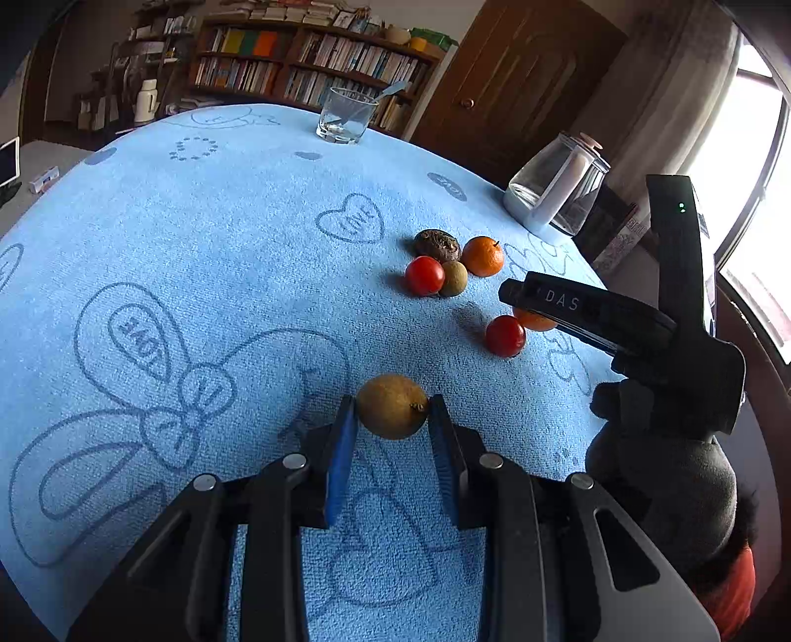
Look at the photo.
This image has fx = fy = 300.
[request] What's the actual width across the small brown fruit? Tell me briefly.
[reply] Maybe 2.7 cm.
[request] Please tell me the depth of the small brown fruit as seen from the camera. Tell me briefly.
[reply] Roughly 10.8 cm from the viewpoint.
